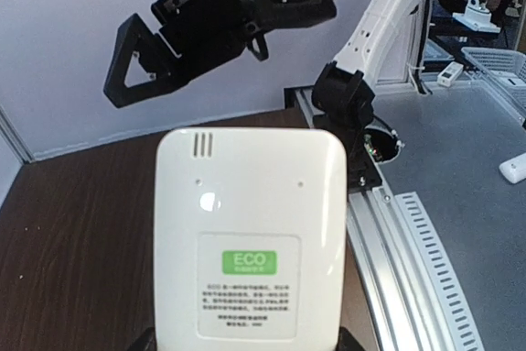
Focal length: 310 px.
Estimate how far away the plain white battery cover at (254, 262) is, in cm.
9.0
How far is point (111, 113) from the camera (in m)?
0.67
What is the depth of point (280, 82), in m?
0.66
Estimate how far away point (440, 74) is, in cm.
61.3
